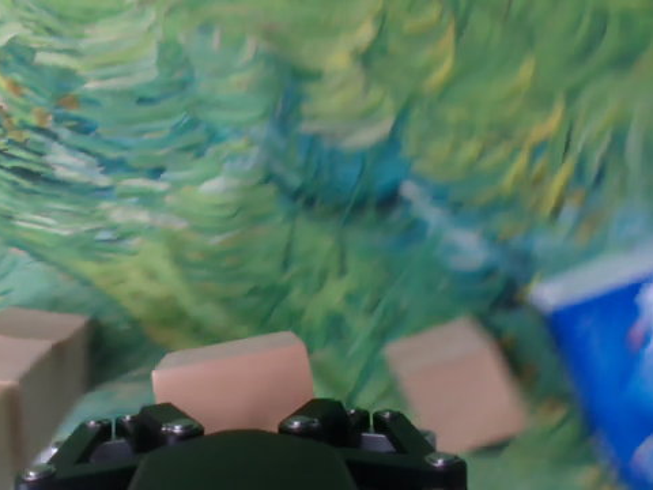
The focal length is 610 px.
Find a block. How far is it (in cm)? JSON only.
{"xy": [448, 366], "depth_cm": 37.0}
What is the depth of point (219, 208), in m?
0.416
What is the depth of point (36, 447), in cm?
35.1
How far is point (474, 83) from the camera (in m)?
0.394
